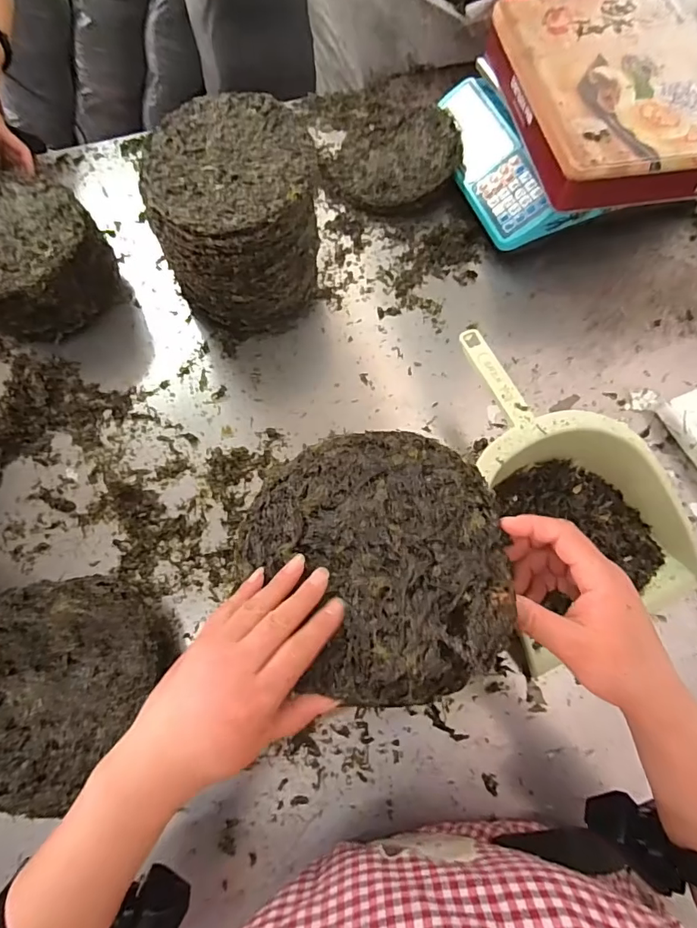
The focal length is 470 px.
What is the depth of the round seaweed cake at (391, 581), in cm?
33.6
